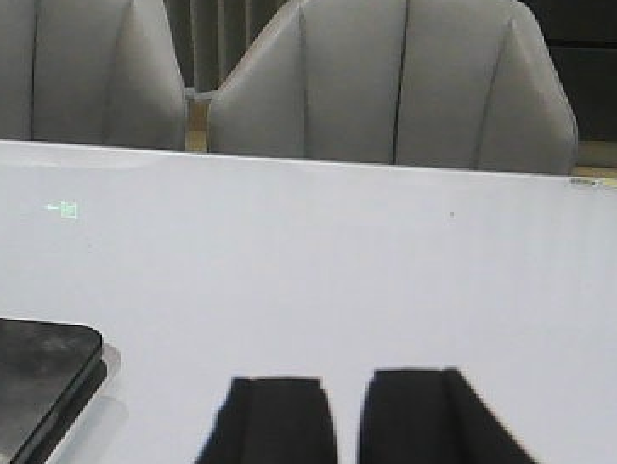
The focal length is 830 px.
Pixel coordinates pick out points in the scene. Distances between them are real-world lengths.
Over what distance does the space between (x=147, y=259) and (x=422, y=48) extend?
24.60 inches

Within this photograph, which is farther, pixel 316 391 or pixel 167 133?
pixel 167 133

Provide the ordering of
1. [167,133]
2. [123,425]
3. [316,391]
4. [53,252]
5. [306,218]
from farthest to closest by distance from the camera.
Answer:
1. [167,133]
2. [306,218]
3. [53,252]
4. [123,425]
5. [316,391]

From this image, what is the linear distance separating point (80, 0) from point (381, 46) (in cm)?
42.7

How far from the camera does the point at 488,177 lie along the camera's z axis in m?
0.845

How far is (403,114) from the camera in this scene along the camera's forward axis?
1.156m

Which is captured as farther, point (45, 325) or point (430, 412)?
point (45, 325)

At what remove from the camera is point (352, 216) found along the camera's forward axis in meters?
0.743

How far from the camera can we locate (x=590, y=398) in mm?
488

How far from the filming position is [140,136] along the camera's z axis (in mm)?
1120

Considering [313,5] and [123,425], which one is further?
[313,5]

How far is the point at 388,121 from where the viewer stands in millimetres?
1162

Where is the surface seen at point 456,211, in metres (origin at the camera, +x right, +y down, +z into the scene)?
(0.135, -0.019, 0.760)

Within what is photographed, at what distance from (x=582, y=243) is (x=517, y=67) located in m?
0.422

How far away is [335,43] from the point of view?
3.764 ft

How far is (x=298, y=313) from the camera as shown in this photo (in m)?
0.574

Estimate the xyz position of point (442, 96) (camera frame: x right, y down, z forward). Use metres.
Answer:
(0.182, -0.184, 1.123)

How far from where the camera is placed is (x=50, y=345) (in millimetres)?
454

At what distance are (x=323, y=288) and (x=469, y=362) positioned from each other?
0.436ft

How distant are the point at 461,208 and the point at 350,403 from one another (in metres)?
0.333

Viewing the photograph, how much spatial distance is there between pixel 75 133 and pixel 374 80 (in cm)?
43.1

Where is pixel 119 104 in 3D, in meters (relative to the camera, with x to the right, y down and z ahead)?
(-0.257, -0.174, 1.145)

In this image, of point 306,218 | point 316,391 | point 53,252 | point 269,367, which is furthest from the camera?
point 306,218
